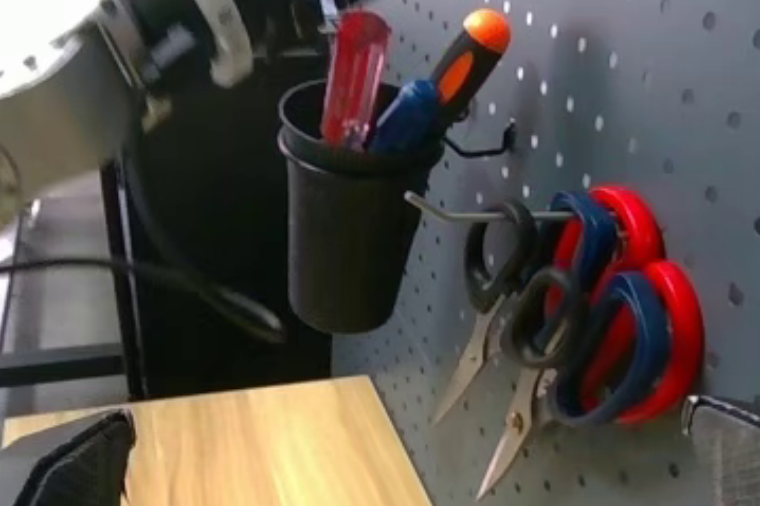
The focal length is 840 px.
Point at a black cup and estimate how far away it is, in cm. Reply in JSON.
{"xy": [348, 212], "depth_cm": 38.2}
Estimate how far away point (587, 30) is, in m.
0.313
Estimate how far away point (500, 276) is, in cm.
32.8
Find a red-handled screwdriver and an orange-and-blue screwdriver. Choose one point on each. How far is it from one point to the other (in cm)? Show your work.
Red-handled screwdriver: at (356, 75), depth ≈ 34.0 cm
Orange-and-blue screwdriver: at (447, 66), depth ≈ 35.0 cm
Gap in the image plane ≈ 3.9 cm
Depth gap = 35.0 − 34.0 = 1.0 cm
Straight-line distance = √(gap in the image plane² + depth gap²) = √(3.9² + 1.0²) = 4.0 cm
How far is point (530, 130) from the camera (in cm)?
36.2
